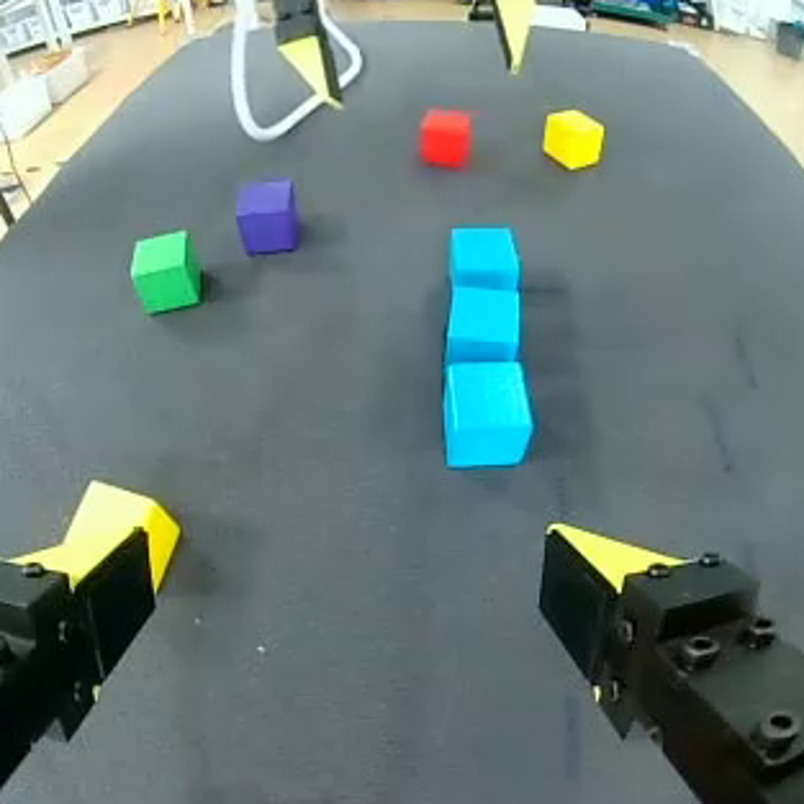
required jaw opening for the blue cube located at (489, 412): 3.2 centimeters
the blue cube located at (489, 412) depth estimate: 19.5 centimeters
